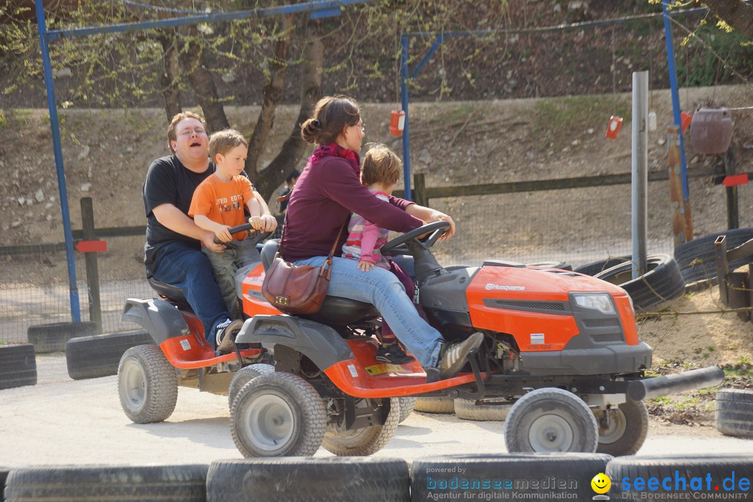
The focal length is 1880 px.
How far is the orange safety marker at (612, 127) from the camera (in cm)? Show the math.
Edge pixels: (617, 116), (610, 139)
Real size parallel to the image plane ≈ 33.0 cm
Apparent size = √((617 - 610)² + (139 - 116)²) = 24 px
Distance = focal length · real size / apparent size = 1880 · 33.0 / 24 = 2585.0 cm
